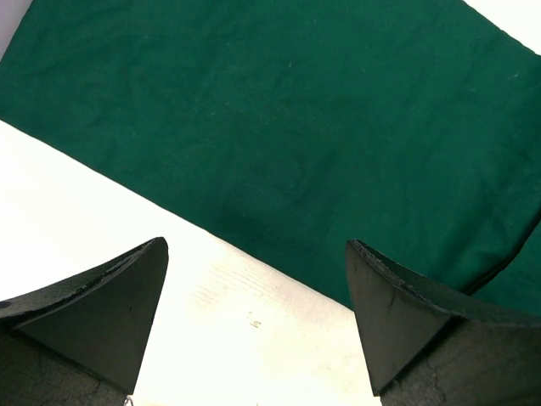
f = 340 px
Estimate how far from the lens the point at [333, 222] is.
30.8 cm
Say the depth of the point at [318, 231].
30.7 cm
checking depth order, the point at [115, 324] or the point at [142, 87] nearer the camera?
the point at [115, 324]
